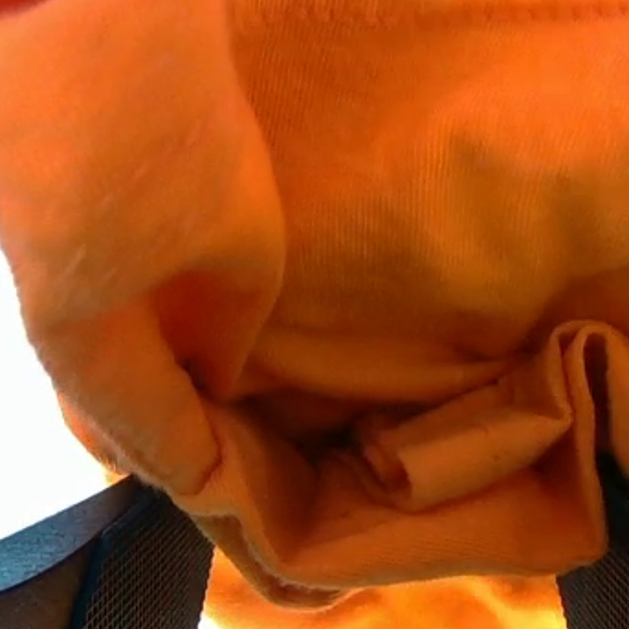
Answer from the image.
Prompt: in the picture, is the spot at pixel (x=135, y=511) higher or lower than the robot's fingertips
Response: lower

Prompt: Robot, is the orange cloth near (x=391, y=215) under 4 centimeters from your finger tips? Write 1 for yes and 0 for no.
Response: 0

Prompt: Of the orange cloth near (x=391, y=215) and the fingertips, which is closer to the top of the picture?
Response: the orange cloth near (x=391, y=215)

